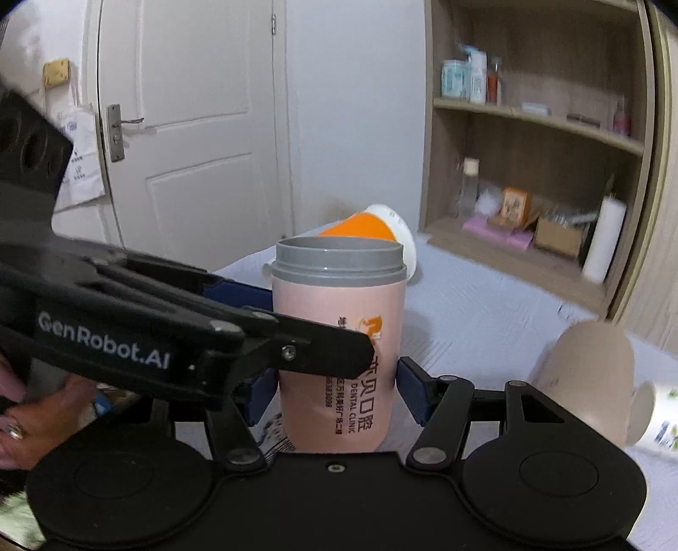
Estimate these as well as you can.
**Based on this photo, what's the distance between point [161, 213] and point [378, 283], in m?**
1.198m

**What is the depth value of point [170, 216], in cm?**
107.9cm

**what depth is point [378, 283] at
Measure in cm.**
10.2cm

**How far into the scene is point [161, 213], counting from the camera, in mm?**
1045mm

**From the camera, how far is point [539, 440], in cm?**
5.4cm

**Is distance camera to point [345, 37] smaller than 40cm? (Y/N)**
N

